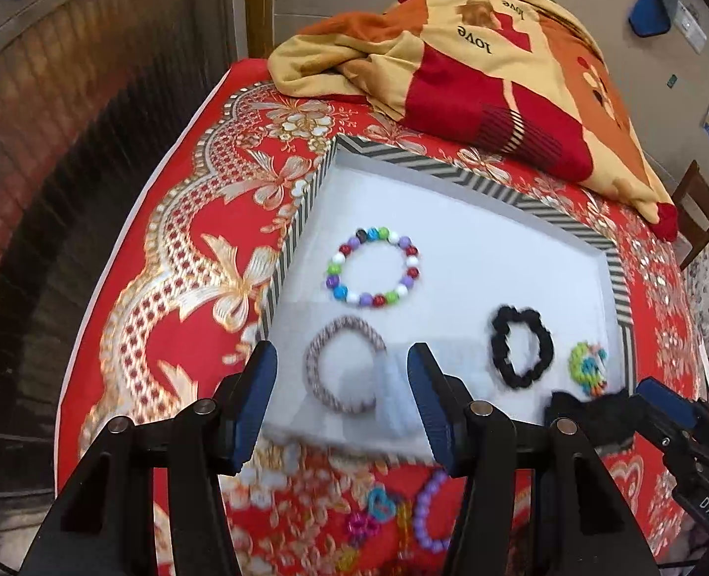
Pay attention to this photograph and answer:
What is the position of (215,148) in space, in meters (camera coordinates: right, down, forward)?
(-0.136, -0.138, 0.257)

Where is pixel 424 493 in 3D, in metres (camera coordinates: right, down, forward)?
(0.047, 0.133, 0.161)

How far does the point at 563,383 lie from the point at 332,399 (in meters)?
0.199

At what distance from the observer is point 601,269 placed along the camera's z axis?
0.268 meters

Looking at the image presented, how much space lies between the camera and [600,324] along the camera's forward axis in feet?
0.802

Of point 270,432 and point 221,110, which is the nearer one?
point 270,432

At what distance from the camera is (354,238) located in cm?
22.4

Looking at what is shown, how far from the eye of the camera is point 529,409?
7.85 inches

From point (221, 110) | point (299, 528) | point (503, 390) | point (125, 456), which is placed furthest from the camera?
point (221, 110)

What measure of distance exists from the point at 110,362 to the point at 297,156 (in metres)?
0.240

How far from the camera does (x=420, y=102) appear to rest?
11.04 inches

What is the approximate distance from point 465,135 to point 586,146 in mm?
200

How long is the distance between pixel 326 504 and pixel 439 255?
0.201 meters

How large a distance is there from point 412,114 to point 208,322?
0.287m

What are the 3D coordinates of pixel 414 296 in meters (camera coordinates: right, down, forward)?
(0.044, 0.006, 0.222)

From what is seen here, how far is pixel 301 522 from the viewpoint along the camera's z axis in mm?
149

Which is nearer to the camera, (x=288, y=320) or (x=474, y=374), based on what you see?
(x=474, y=374)

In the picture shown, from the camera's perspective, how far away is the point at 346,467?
0.169 metres

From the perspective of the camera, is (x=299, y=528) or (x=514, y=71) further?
(x=514, y=71)

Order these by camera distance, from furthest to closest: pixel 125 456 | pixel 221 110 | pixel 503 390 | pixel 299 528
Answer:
pixel 221 110 → pixel 503 390 → pixel 299 528 → pixel 125 456

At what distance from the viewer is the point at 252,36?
0.448m

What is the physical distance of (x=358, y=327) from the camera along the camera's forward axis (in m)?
0.201

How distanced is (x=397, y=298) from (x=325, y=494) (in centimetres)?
14.3
